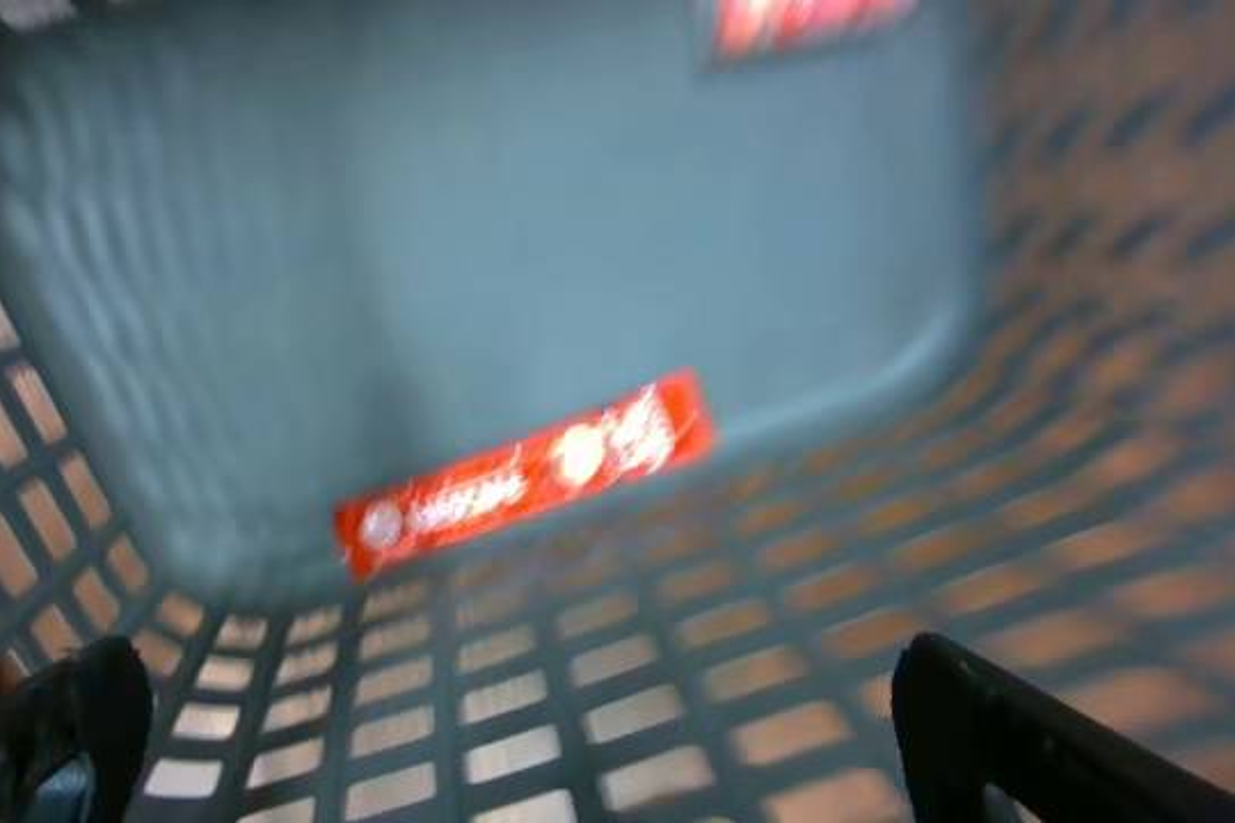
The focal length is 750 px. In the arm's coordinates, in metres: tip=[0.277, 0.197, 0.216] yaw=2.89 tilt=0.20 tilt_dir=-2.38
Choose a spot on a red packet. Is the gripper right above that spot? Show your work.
Red packet: pixel (636, 437)
Where the gripper would land: (474, 350)
Error right in the picture ~ 0.067 m
Error up in the picture ~ -0.037 m
Picture right, in the arm's axes = (cos(yaw), sin(yaw)) = (cos(2.89), sin(2.89)) = (-0.969, 0.249)
Picture up, in the arm's axes = (-sin(yaw), cos(yaw)) = (-0.249, -0.969)
Move = error right * picture right + error up * picture up = 0.067 * (-0.969, 0.249) + (-0.037) * (-0.249, -0.969) = (-0.056, 0.053) m
Target = tip + move = (0.277, 0.197) + (-0.056, 0.053) = (0.221, 0.250) m
Length of the move = sqrt((-0.056)**2 + 0.053**2) = 0.077 m
Lined up (within 0.02 m)? 0.077 >= 0.02, so no
